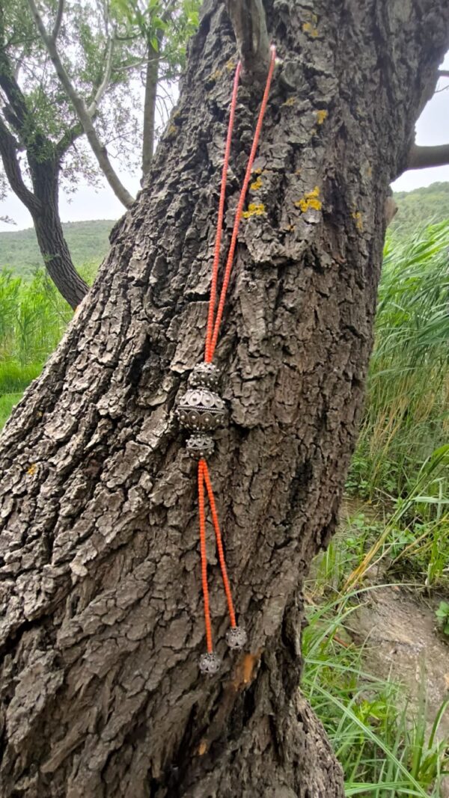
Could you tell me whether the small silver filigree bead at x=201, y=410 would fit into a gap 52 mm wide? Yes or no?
Yes
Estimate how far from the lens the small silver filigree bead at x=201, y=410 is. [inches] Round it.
Roughly 14 in.
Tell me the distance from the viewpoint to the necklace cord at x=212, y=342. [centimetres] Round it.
Around 38 cm.
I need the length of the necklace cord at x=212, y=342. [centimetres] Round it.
close to 42 cm
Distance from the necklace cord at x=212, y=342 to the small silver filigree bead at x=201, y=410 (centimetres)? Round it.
Approximately 5 cm.
